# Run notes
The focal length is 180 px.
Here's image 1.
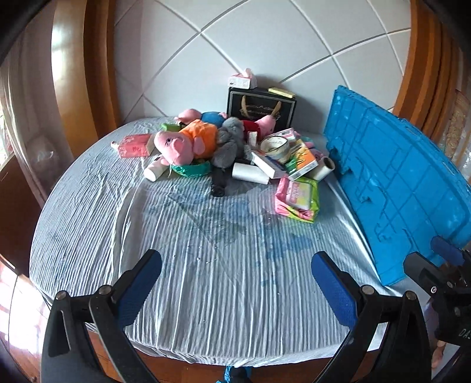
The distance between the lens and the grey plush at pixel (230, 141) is 20.0 inches.
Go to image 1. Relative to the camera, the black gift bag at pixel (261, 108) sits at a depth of 25.9 inches.
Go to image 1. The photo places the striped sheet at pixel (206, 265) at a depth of 12.8 inches.
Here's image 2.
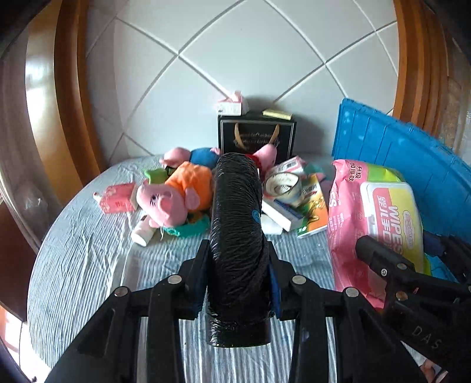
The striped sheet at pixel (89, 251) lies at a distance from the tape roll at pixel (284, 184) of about 20.9 inches.
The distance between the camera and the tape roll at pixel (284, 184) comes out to 16.5 inches.
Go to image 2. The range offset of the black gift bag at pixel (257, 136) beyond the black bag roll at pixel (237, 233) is 19.7 inches.
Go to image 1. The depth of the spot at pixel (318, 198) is 17.4 inches.
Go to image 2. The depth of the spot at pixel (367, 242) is 4.0 inches.
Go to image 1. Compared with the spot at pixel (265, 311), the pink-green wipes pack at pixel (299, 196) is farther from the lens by 6.4 inches.
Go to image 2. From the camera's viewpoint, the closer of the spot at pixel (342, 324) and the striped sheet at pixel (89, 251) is the spot at pixel (342, 324).
